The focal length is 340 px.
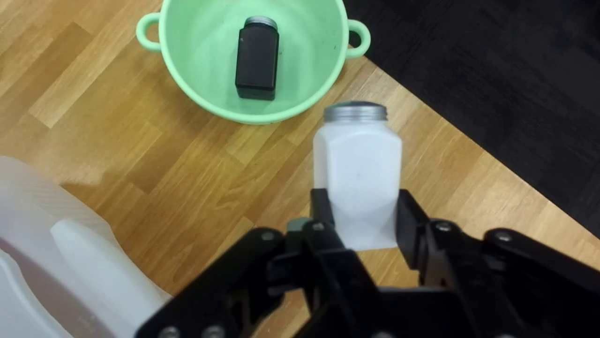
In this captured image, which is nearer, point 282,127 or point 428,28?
point 282,127

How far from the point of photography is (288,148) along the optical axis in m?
0.34

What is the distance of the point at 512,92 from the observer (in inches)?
47.88

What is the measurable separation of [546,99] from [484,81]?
0.776 feet

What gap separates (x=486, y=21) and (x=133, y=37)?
1.29m

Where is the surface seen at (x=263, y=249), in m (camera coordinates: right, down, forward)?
(-0.012, 0.025, 0.111)

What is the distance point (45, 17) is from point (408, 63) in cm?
108.9

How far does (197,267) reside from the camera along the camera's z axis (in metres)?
0.32

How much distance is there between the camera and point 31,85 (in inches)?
12.65

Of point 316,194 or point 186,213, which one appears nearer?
point 316,194

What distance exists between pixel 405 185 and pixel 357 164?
20.4 cm

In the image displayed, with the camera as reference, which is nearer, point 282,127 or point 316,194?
point 316,194

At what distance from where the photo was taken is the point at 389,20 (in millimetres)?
1204

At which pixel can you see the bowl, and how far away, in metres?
(304, 70), 0.341 metres

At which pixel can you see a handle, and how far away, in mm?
(141,32), 288 mm

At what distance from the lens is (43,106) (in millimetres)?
320

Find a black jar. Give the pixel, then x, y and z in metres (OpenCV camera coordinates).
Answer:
(257, 58), at (-0.037, -0.097, 0.299)

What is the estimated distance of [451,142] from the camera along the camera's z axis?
0.35 meters

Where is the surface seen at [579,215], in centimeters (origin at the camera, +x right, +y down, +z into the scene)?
(97.2, 15.6, 119.7)

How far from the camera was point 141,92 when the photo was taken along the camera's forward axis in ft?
1.08
